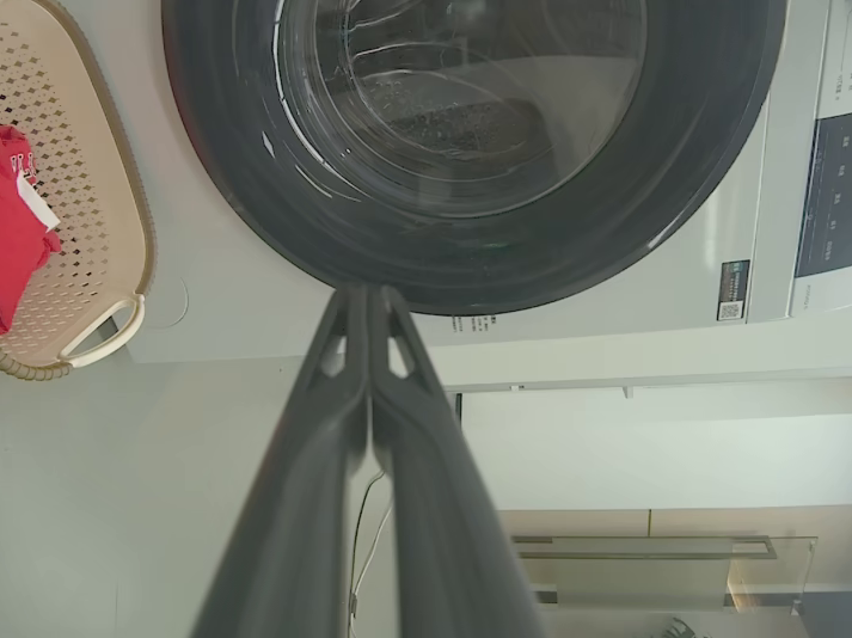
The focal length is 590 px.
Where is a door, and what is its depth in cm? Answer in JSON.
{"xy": [476, 43], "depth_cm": 50.7}
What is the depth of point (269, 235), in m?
0.541
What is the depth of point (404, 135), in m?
0.543
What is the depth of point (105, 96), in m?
0.515
